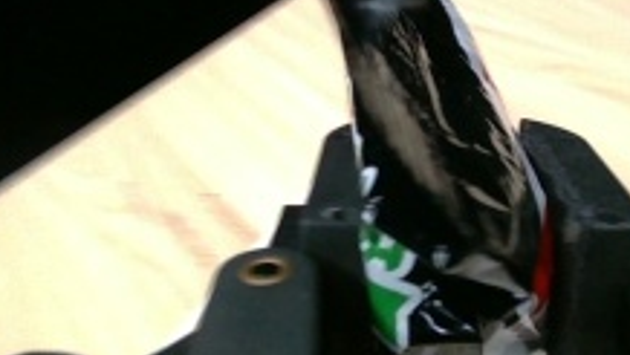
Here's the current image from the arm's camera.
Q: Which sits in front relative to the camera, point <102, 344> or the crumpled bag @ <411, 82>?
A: The crumpled bag @ <411, 82>
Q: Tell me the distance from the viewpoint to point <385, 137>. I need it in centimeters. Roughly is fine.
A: Roughly 8 centimeters
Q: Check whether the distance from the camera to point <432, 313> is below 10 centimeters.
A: Yes
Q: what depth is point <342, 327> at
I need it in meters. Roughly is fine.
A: Roughly 0.08 meters
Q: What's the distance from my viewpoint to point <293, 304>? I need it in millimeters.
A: Roughly 66 millimeters
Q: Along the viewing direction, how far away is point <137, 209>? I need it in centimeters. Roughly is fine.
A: Roughly 39 centimeters
